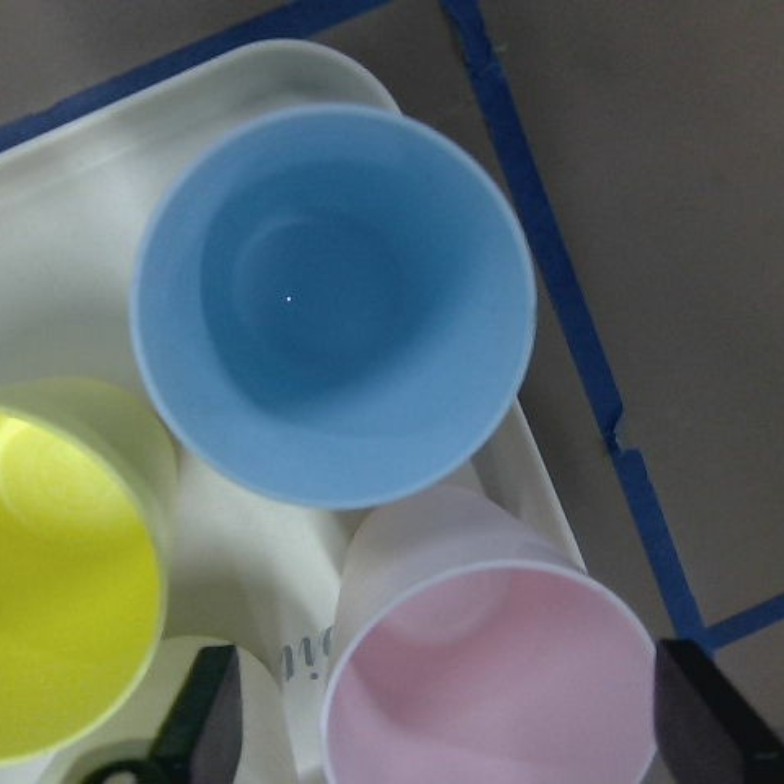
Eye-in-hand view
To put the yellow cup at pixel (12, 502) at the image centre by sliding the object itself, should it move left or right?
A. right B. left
A
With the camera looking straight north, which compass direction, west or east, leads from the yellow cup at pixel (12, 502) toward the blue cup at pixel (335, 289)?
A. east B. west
A
